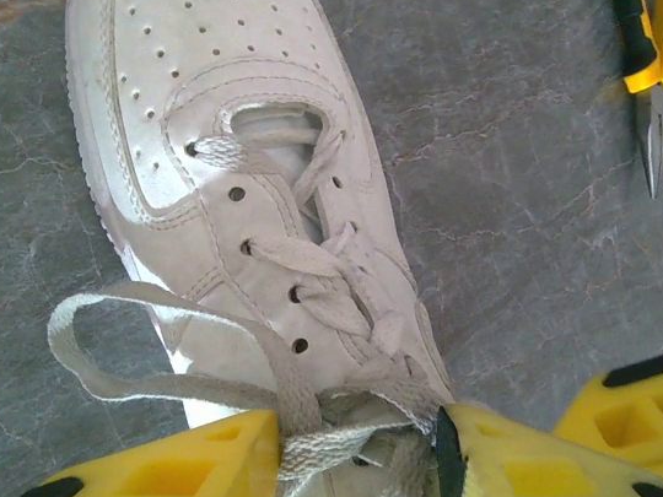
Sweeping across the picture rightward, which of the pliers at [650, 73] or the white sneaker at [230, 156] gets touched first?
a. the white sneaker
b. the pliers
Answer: a
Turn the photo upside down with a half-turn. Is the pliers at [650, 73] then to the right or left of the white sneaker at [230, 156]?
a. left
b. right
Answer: a
